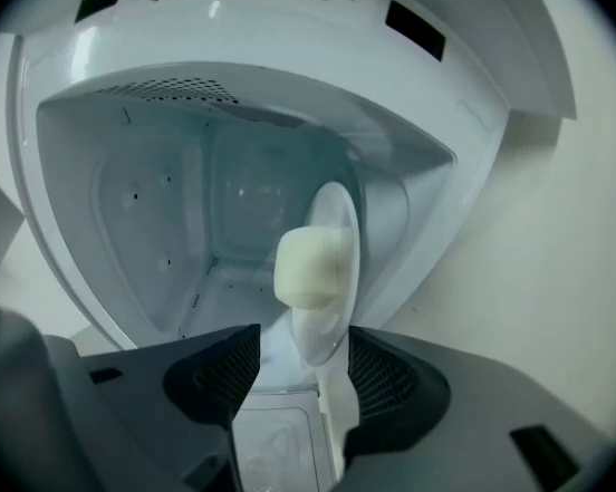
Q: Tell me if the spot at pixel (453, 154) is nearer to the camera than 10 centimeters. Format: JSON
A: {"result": true}
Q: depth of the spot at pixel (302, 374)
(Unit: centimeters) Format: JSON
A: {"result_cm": 21.0}
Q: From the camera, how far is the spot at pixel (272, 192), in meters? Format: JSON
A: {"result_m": 0.288}
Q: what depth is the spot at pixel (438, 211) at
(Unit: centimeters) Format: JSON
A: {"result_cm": 6.9}
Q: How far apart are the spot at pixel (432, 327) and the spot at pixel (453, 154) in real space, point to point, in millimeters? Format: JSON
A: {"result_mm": 113}
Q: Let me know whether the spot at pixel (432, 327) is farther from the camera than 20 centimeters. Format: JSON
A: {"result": false}
